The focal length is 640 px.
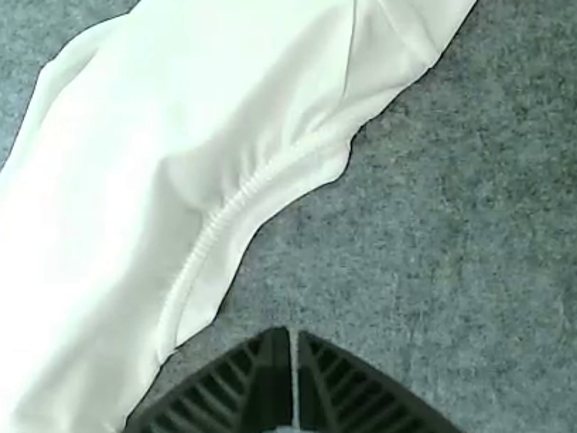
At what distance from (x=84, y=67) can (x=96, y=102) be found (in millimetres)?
24

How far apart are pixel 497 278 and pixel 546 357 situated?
0.133ft

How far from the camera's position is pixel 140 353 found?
308mm

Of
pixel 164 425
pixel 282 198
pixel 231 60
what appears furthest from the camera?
pixel 282 198

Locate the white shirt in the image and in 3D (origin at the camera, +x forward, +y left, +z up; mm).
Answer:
[187, 184], at (281, 44, 14)

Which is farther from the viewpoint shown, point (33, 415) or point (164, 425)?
point (33, 415)

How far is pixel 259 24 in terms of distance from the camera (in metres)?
0.276

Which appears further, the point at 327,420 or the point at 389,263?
the point at 389,263

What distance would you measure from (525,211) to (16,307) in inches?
8.90

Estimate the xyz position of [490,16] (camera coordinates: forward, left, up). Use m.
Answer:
(0.299, -0.095, 0.094)

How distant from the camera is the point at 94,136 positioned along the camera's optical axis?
27.7 centimetres

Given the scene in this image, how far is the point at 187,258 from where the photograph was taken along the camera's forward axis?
304mm

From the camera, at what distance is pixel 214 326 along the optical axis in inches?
12.40

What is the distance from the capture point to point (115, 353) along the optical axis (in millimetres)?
299

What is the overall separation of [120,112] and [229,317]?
0.356ft

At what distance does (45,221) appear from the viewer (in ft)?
0.911

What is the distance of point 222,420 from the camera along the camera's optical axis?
0.338 feet

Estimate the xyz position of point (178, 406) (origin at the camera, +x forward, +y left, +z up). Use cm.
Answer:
(10.7, 1.8, -3.2)
